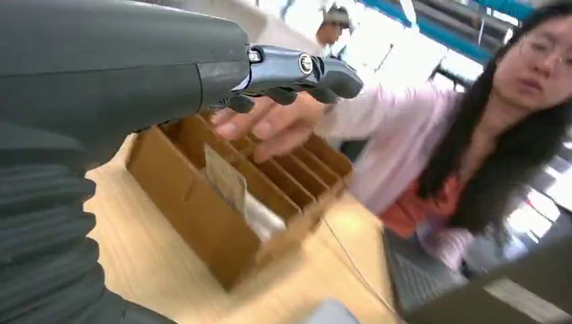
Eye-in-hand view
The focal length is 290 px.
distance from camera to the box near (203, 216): 29.5 centimetres
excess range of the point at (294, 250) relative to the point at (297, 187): 5.9 centimetres
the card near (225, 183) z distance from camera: 26.2 centimetres
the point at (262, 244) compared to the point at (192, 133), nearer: the point at (262, 244)
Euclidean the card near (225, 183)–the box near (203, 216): 5.7 centimetres
